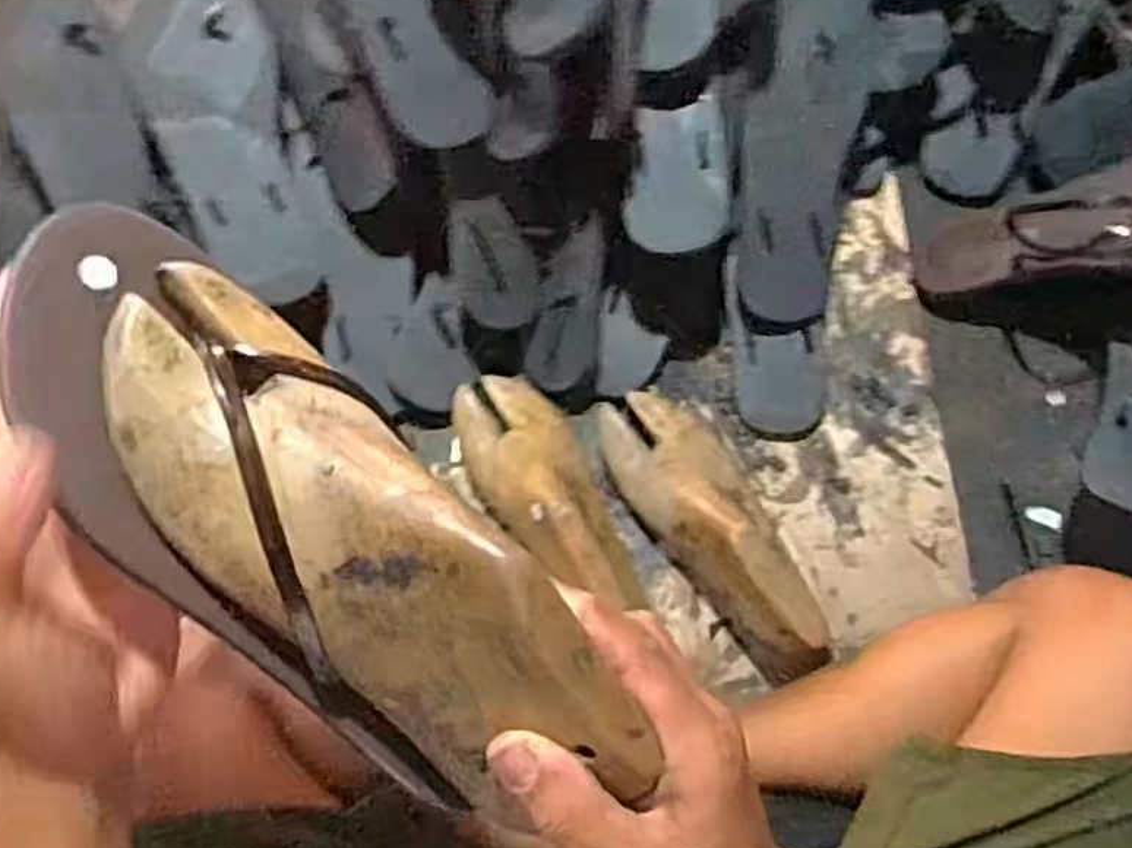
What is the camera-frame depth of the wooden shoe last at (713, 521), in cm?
69.2
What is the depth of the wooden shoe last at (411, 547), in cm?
32.0
